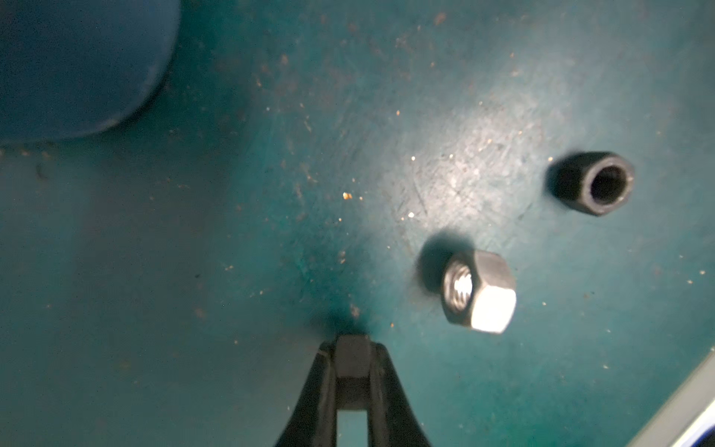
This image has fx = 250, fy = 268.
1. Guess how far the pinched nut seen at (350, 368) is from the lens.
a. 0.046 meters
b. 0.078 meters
b
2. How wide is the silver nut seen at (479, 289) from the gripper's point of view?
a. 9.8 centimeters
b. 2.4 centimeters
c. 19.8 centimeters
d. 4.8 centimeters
b
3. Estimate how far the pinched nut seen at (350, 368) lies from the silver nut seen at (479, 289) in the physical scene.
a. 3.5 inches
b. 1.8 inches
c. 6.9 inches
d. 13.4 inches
b
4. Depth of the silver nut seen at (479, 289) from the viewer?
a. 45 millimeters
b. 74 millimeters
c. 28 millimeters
b
